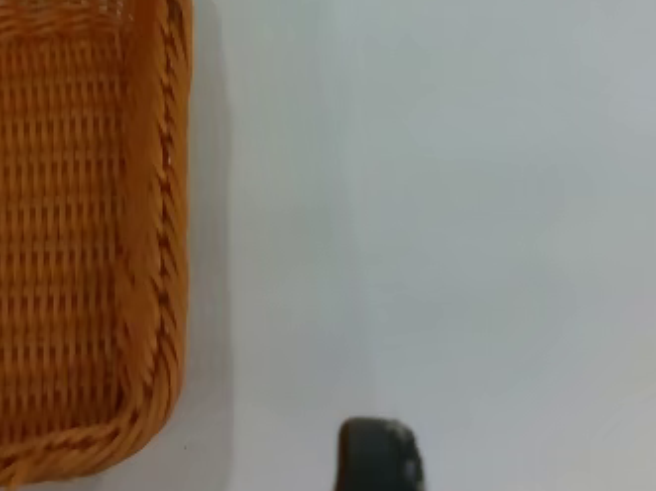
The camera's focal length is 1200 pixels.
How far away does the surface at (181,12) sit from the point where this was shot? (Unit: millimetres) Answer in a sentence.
I'd estimate 507 mm.

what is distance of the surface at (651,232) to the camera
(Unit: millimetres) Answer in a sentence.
I'd estimate 529 mm.

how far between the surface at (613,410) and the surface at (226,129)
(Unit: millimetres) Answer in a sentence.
My estimate is 215 mm.

